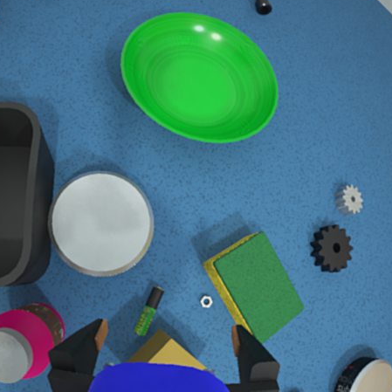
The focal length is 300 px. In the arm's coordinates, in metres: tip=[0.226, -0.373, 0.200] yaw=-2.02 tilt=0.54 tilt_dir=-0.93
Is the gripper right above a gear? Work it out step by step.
Gear: at (326, 251)
Going straight down, the gripper lands at: (141, 306)
Error right in the image ~ 0.189 m
Error up in the image ~ 0.052 m
Image right, in the arm's axes = (cos(yaw), sin(yaw)) = (cos(-2.02), sin(-2.02)) = (-0.434, -0.901)
Image up, in the arm's axes = (-sin(yaw), cos(yaw)) = (0.901, -0.434)
Move = error right * image right + error up * image up = 0.189 * (-0.434, -0.901) + 0.052 * (0.901, -0.434) = (-0.035, -0.193) m
Target = tip + move = (0.226, -0.373) + (-0.035, -0.193) = (0.191, -0.566) m
Length of the move = sqrt((-0.035)**2 + (-0.193)**2) = 0.196 m
Lined up (within 0.02 m)? 0.196 >= 0.02, so no
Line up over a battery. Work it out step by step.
Battery: at (148, 311)
Going straight down, the gripper lands at: (141, 306)
Error right in the image ~ 0.004 m
Error up in the image ~ -0.002 m
Image right, in the arm's axes = (cos(yaw), sin(yaw)) = (cos(-2.02), sin(-2.02)) = (-0.434, -0.901)
Image up, in the arm's axes = (-sin(yaw), cos(yaw)) = (0.901, -0.434)
Move = error right * image right + error up * image up = 0.004 * (-0.434, -0.901) + (-0.002) * (0.901, -0.434) = (-0.004, -0.003) m
Target = tip + move = (0.226, -0.373) + (-0.004, -0.003) = (0.222, -0.376) m
Length of the move = sqrt((-0.004)**2 + (-0.003)**2) = 0.005 m
Lined up before the move (within 0.02 m)? 0.005 < 0.02, so yes
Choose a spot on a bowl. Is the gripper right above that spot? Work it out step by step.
Bowl: at (199, 77)
Going straight down, the gripper lands at: (141, 306)
Error right in the image ~ 0.049 m
Error up in the image ~ 0.244 m
Image right, in the arm's axes = (cos(yaw), sin(yaw)) = (cos(-2.02), sin(-2.02)) = (-0.434, -0.901)
Image up, in the arm's axes = (-sin(yaw), cos(yaw)) = (0.901, -0.434)
Move = error right * image right + error up * image up = 0.049 * (-0.434, -0.901) + 0.244 * (0.901, -0.434) = (0.199, -0.150) m
Target = tip + move = (0.226, -0.373) + (0.199, -0.150) = (0.425, -0.523) m
Length of the move = sqrt(0.199**2 + (-0.150)**2) = 0.249 m
Lined up (within 0.02 m)? 0.249 >= 0.02, so no
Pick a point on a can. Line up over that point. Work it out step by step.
Can: at (100, 223)
Going straight down, the gripper lands at: (141, 306)
Error right in the image ~ -0.039 m
Error up in the image ~ 0.065 m
Image right, in the arm's axes = (cos(yaw), sin(yaw)) = (cos(-2.02), sin(-2.02)) = (-0.434, -0.901)
Image up, in the arm's axes = (-sin(yaw), cos(yaw)) = (0.901, -0.434)
Move = error right * image right + error up * image up = -0.039 * (-0.434, -0.901) + 0.065 * (0.901, -0.434) = (0.075, 0.007) m
Target = tip + move = (0.226, -0.373) + (0.075, 0.007) = (0.301, -0.366) m
Length of the move = sqrt(0.075**2 + 0.007**2) = 0.075 m
Lined up before the move (within 0.02 m)? 0.075 >= 0.02, so no
